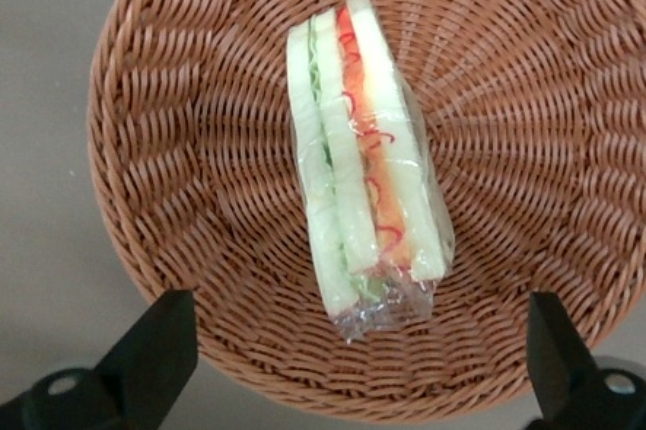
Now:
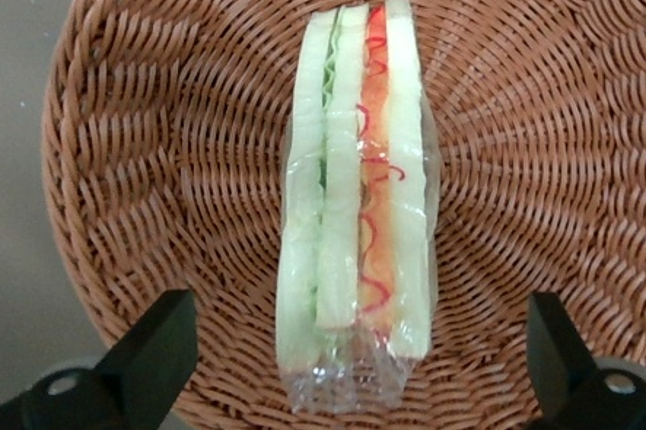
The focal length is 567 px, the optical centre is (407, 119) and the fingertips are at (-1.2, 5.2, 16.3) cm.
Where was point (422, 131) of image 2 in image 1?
[400, 100]
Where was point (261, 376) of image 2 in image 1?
[330, 350]
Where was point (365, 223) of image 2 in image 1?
[370, 184]
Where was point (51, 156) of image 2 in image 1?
[107, 204]
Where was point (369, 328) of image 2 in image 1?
[392, 264]
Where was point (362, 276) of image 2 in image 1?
[377, 226]
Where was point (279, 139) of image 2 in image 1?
[289, 142]
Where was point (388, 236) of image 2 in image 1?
[390, 188]
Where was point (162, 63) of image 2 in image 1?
[177, 105]
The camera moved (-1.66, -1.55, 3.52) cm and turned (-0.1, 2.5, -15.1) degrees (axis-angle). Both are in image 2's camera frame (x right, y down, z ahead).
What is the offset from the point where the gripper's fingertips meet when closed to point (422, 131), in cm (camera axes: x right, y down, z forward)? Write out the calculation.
In image 1: (400, 100)
Lens distortion: small
Corrected for the turn = (400, 100) rotated by (0.1, -2.5, 15.1) degrees = (381, 95)
Shift in x = 381 − 422 = -41 px
Pixels from centre = 381 − 407 = -26 px
Depth = (focal length × move right − pixels from centre × move ahead) / shift = (567 × (-1.66) − (-26) × 3.52) / (-41) = (-941.22 − (-91.52)) / (-41) = -849.7 / (-41) = 20.7 cm
Right of the camera = (x − centre x) × depth / focal length = (422 − 407) × 20.7 / 567 = 0.5 cm
Down from the camera = (y − centre y) × depth / focal length = (131 − 119) × 20.7 / 567 = 0.4 cm
From the fingertips = (right, down, depth) − fingertips = (0.5, 0.4, 20.7) − (-1.2, 5.2, 16.3) = (1.7, -4.8, 4.4) cm
Between the fingers? no
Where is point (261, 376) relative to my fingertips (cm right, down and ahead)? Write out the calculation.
In image 1: (330, 350)
Lens distortion: small
Corrected for the turn = (330, 350) rotated by (0.1, -2.5, 15.1) degrees = (247, 319)
Shift in y = 319 − 376 = -57 px
Pixels from centre = 319 − 119 = 200 px
Depth = (focal length × move down − pixels from centre × move ahead) / shift = (567 × (-1.55) − 200 × 3.52) / (-57) = (-878.85 − 704) / (-57) = -1582.85 / (-57) = 27.8 cm
Right of the camera = (x − centre x) × depth / focal length = (261 − 407) × 27.8 / 567 = -7.2 cm
Down from the camera = (y − centre y) × depth / focal length = (376 − 119) × 27.8 / 567 = 12.6 cm
From the fingertips = (right, down, depth) − fingertips = (-7.2, 12.6, 27.8) − (-1.2, 5.2, 16.3) = (-6.0, 7.4, 11.5) cm
Between the fingers? no
